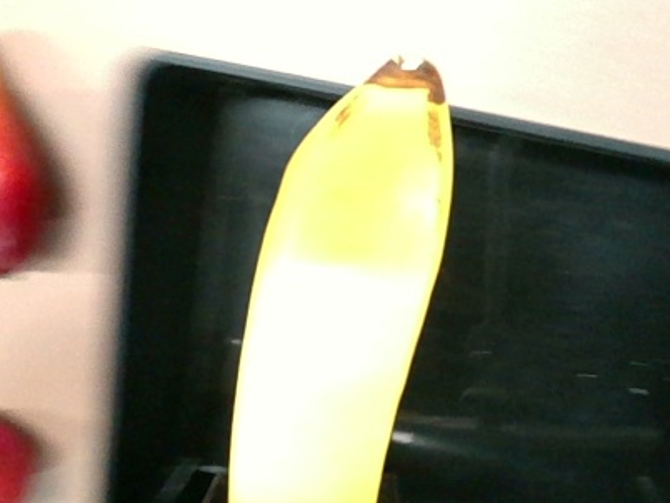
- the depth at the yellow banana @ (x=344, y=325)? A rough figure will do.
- about 12 cm
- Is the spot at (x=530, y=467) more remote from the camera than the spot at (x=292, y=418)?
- yes
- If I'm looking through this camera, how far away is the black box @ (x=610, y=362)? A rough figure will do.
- about 33 cm
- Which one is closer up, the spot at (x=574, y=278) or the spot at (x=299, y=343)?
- the spot at (x=299, y=343)
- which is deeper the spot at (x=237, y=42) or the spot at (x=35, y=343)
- the spot at (x=35, y=343)
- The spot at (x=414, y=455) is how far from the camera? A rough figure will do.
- about 36 cm
